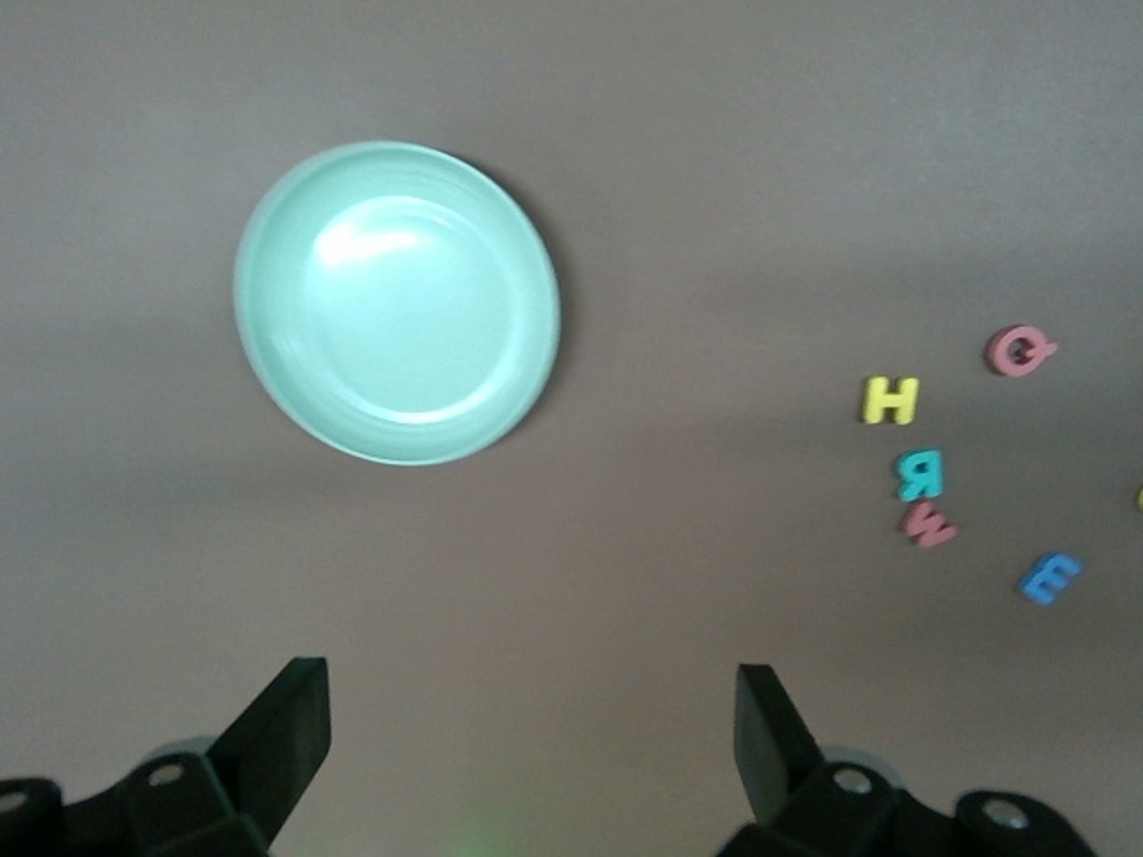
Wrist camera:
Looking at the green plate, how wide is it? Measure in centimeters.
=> Probably around 20.0 centimetres.
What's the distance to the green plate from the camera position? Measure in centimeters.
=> It's 44.8 centimetres away.
